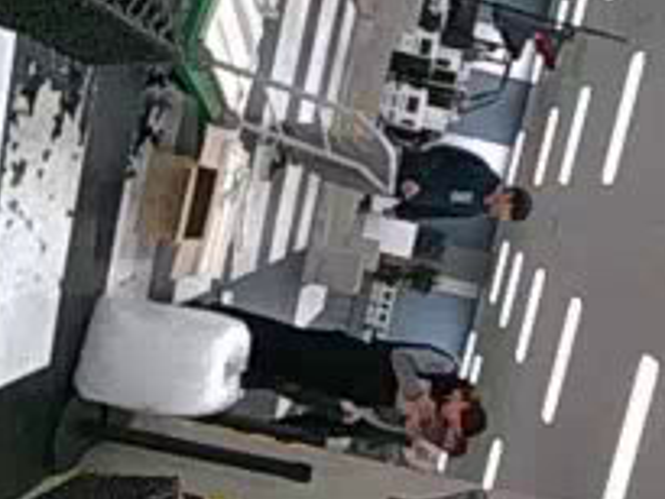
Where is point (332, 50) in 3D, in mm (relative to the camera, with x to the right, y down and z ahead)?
(23, -1644, 5911)

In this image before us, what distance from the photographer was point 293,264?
637.6cm

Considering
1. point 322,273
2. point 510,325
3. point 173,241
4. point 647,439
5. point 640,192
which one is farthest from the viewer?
point 510,325

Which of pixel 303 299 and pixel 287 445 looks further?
pixel 303 299

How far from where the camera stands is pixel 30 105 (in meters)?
2.039

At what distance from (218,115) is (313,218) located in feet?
12.969

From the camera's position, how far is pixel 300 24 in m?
4.684

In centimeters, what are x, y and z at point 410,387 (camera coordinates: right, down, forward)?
(41.7, 72.8, 367.9)

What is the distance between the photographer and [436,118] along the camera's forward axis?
10303mm

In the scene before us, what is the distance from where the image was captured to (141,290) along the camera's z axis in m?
3.081

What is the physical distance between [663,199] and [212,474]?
12.173 feet

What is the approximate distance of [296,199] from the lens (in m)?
5.977

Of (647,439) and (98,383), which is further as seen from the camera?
(647,439)

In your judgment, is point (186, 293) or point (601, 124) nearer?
point (186, 293)

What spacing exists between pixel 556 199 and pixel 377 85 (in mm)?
2806

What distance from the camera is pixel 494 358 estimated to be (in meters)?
10.744

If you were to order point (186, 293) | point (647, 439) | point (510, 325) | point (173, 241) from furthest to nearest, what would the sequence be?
point (510, 325) > point (647, 439) > point (186, 293) > point (173, 241)

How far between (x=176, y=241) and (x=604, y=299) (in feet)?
13.357

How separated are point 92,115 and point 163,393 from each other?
96.4cm

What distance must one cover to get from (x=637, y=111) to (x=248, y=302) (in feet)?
12.516

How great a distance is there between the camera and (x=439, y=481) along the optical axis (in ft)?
10.118

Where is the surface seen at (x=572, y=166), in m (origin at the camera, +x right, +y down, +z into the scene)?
(2.965, -1.029, 8.385)

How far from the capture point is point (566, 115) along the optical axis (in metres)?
9.422
